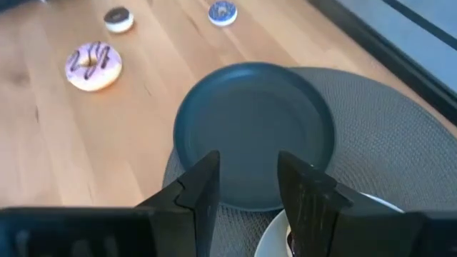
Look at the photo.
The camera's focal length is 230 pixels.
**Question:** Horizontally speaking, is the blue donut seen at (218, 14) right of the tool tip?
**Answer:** No

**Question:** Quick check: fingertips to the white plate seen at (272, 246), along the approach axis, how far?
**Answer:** 85 millimeters

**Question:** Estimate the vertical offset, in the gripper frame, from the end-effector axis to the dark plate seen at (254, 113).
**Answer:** 35 millimeters down

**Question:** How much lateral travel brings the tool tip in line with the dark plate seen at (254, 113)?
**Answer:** 26 millimeters right

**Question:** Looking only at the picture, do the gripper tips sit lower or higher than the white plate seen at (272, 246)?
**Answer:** Higher

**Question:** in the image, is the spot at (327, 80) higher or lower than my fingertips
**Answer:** Higher

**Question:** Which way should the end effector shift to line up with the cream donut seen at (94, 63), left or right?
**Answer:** Left

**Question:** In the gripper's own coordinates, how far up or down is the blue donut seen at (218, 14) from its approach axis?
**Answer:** 101 millimeters up

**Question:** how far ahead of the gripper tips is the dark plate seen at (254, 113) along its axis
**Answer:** 208 millimeters

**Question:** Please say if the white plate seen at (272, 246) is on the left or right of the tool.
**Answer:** Right

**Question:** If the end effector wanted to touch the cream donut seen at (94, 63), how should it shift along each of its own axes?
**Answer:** 214 millimeters left, then 27 millimeters up, then 267 millimeters forward

